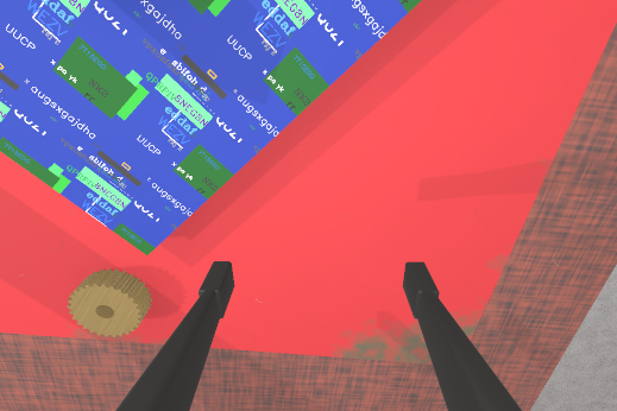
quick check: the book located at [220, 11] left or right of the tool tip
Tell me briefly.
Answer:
Left, as far as I can tell.
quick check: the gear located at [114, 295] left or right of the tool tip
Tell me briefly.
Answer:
Left, as far as I can tell.
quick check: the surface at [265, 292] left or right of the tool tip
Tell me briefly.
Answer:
Left, as far as I can tell.
